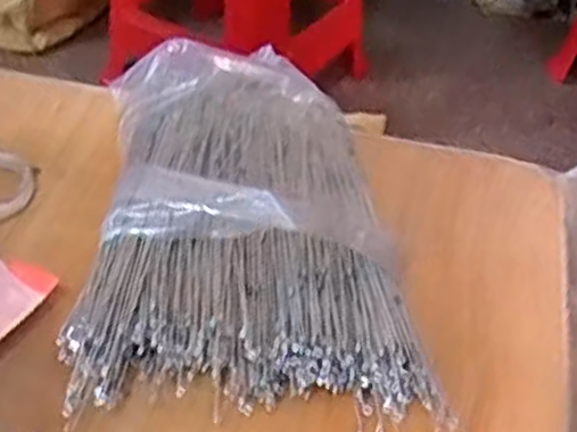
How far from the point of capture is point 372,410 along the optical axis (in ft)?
1.090

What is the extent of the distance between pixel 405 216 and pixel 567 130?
1251mm

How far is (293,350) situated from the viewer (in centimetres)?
34.7

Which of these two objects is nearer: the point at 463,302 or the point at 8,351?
the point at 8,351

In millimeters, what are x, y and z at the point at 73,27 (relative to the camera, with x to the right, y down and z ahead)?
(-438, -383, 1709)

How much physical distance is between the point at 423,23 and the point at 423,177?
1439 millimetres

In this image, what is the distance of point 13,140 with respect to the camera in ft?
1.525

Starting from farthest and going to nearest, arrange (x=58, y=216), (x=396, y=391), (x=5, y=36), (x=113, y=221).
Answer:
1. (x=5, y=36)
2. (x=58, y=216)
3. (x=113, y=221)
4. (x=396, y=391)

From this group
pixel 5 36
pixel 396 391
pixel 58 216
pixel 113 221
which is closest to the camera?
pixel 396 391

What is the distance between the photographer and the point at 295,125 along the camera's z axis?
1.479 feet

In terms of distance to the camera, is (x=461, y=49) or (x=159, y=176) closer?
(x=159, y=176)

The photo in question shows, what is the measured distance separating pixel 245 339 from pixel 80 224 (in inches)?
5.06

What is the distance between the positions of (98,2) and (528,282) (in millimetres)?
1456

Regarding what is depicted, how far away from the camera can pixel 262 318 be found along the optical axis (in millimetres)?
361

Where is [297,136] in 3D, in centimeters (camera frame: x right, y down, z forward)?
(0.5, -4.2, 44.3)

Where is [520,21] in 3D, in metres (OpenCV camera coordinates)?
(0.543, -0.456, 1.969)

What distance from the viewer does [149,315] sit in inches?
13.69

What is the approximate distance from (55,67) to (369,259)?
4.846ft

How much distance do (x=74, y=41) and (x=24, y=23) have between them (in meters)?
0.102

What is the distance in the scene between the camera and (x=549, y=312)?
0.396 meters

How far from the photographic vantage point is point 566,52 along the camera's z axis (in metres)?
1.691

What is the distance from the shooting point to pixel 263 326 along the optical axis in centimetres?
35.9
